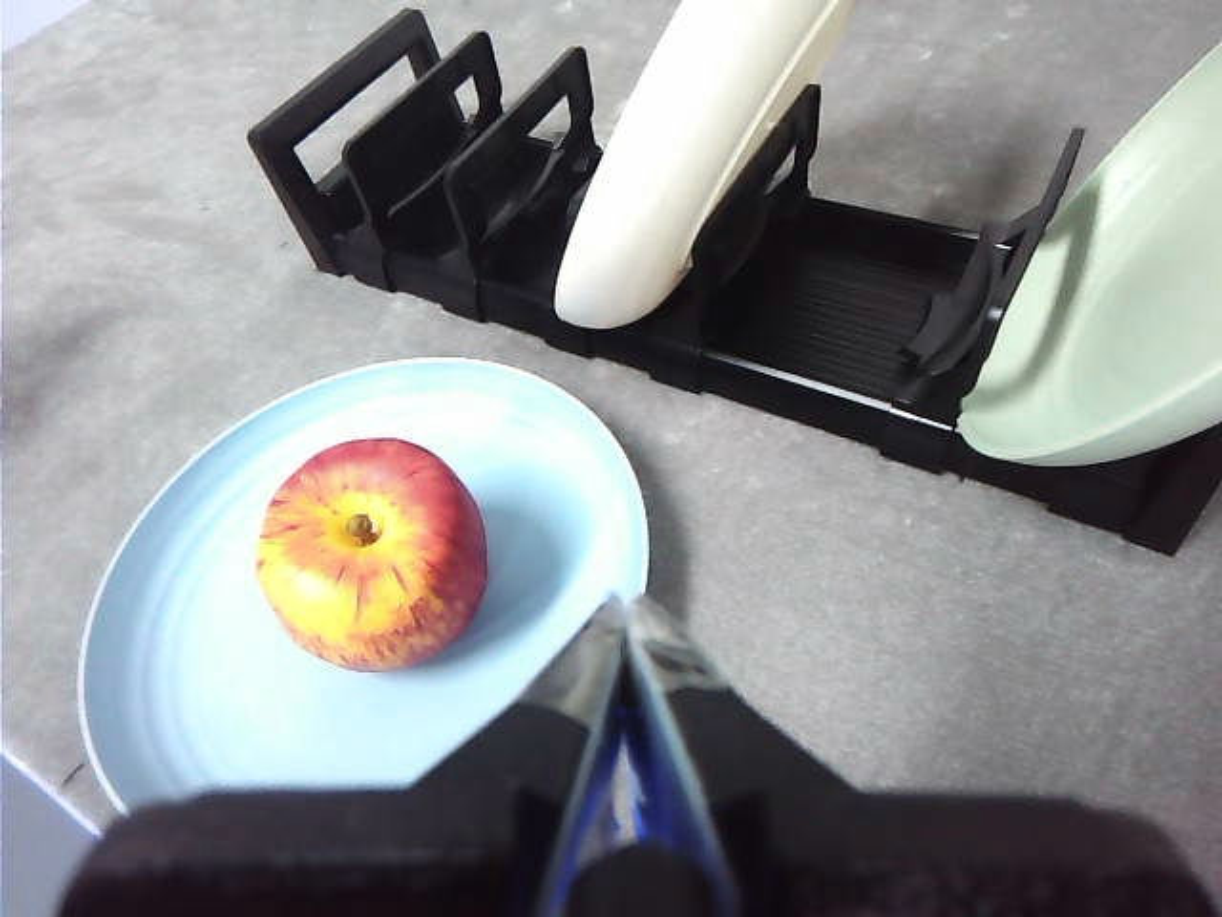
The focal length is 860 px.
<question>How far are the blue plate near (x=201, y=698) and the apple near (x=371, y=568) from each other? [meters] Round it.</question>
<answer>roughly 0.10 m</answer>
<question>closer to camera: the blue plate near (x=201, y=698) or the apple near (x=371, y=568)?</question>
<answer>It looks like the apple is nearer.</answer>
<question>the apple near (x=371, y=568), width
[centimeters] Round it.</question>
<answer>About 7 cm across.</answer>
